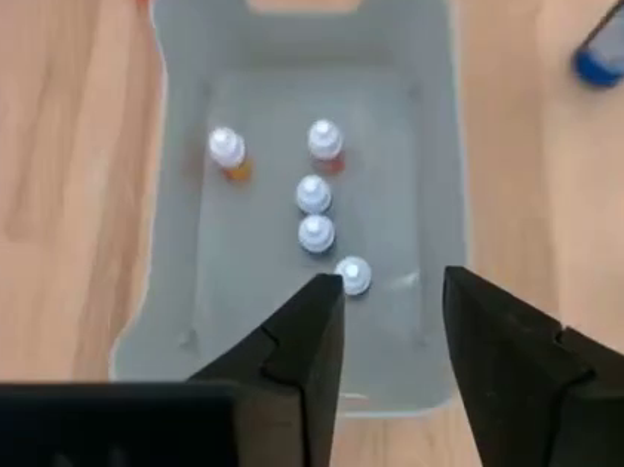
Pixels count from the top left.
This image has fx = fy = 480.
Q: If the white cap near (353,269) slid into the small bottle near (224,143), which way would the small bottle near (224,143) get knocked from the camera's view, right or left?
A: Left.
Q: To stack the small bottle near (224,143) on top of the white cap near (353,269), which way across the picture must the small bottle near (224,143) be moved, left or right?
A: Right.
